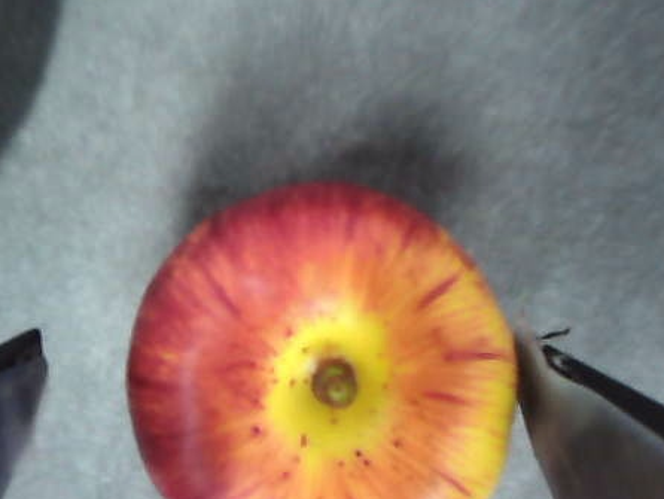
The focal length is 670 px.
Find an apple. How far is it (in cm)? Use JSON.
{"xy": [326, 377], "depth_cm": 10.7}
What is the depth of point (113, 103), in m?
0.171
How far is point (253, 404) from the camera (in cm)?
10.7
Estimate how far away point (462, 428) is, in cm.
10.6
